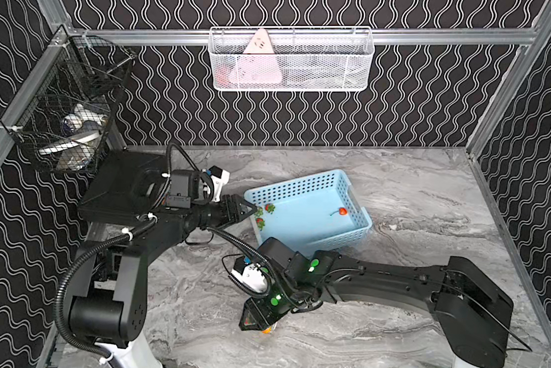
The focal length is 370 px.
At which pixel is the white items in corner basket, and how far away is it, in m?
(83, 127), 0.884 m
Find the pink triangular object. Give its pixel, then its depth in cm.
(258, 64), 87.4 cm
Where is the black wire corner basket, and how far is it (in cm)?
(73, 94), 102.5 cm
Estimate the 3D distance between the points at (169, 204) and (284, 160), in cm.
51.4
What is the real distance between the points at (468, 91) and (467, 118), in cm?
10.1
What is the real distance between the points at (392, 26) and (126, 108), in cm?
80.7
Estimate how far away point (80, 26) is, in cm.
94.4
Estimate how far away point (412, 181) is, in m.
1.147
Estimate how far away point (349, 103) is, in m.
1.139
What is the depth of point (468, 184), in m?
1.137
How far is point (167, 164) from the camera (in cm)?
76.8
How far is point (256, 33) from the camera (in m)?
0.894
